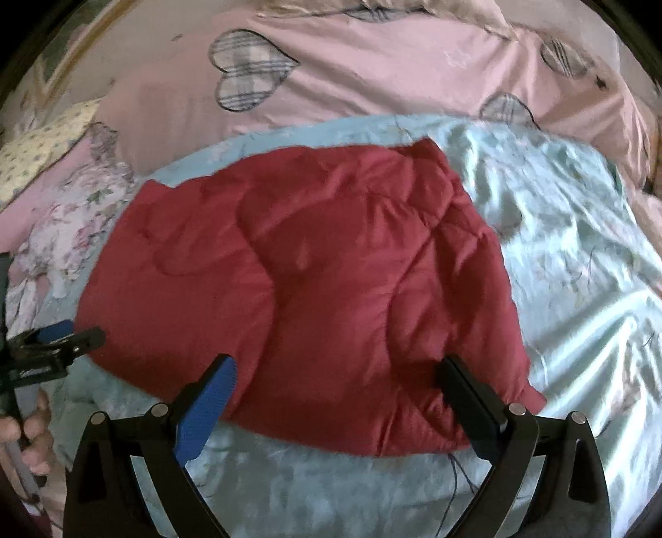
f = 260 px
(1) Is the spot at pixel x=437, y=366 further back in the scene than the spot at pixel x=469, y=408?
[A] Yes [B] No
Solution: [A] Yes
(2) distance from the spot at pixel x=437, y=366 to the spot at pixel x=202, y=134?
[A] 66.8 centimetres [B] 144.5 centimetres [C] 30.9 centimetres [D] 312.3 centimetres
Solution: [A] 66.8 centimetres
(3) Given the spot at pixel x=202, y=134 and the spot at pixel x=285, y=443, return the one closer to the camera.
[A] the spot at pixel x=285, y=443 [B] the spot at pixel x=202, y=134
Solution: [A] the spot at pixel x=285, y=443
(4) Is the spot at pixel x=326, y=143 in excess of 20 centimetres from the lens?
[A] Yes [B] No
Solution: [A] Yes
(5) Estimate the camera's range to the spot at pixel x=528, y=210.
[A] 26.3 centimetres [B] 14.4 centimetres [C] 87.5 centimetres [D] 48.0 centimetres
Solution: [A] 26.3 centimetres
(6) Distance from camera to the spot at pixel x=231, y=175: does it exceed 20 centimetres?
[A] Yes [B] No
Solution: [A] Yes
